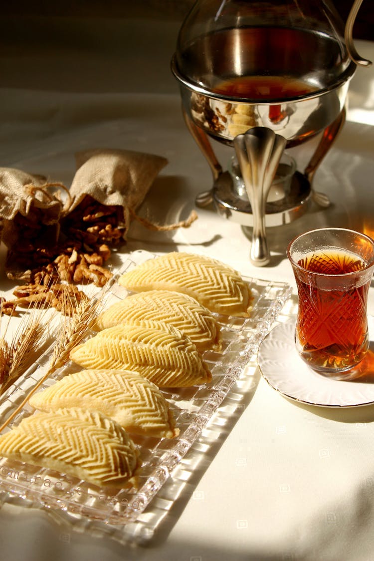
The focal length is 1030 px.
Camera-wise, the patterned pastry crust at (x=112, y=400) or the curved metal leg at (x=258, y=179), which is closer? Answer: The patterned pastry crust sits closer.
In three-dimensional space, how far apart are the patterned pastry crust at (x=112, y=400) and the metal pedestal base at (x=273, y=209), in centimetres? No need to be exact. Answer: The distance is about 29cm.
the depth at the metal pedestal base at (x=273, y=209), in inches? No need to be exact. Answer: About 37in.
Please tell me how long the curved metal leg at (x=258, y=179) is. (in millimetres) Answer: around 116mm
